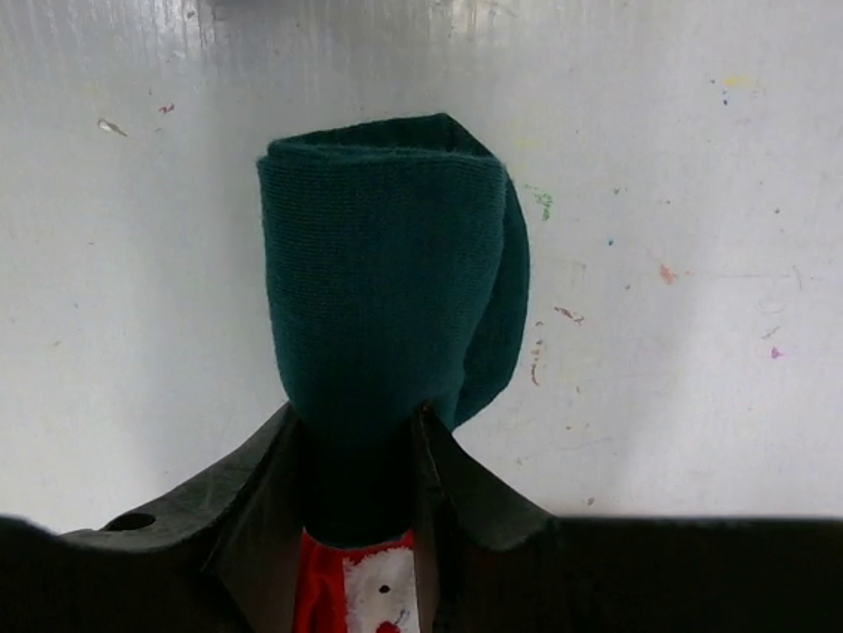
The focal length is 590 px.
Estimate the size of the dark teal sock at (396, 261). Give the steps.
Actual size ≈ 6.6 cm
Edge pixels: (379, 123), (415, 408)
Apparent size = √((415 - 379)² + (408 - 123)²) = 287 px
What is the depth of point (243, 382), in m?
0.17
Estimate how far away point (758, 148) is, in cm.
14.3
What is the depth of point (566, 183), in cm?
14.6
